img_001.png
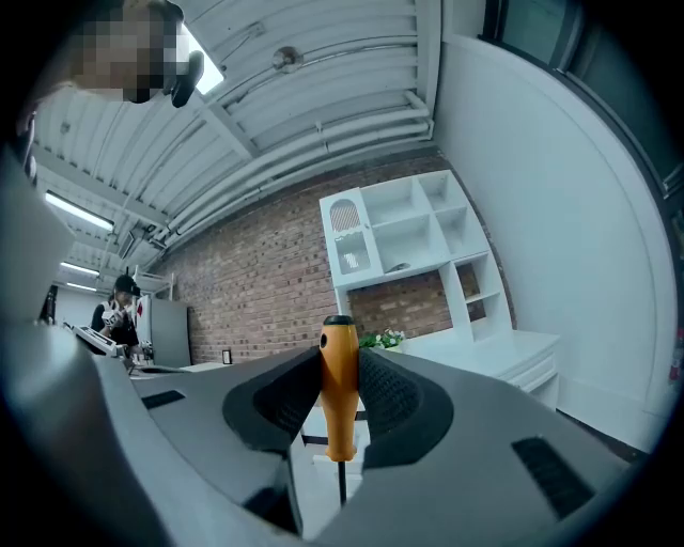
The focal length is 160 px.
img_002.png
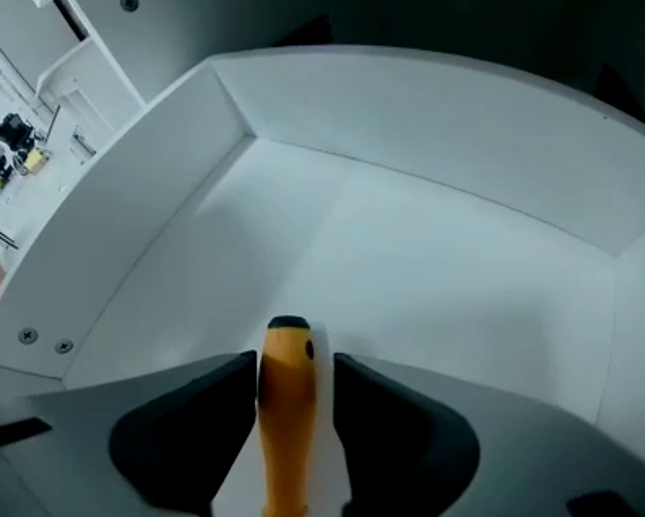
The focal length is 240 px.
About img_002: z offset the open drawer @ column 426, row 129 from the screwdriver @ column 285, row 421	4 cm.
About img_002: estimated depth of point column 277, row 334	10 cm.
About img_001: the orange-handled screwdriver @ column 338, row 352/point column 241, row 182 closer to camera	The orange-handled screwdriver @ column 338, row 352.
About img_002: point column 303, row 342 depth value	10 cm.
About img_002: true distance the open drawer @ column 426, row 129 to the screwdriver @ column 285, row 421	17 cm.
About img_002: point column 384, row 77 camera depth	12 cm.
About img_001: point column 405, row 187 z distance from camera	109 cm.
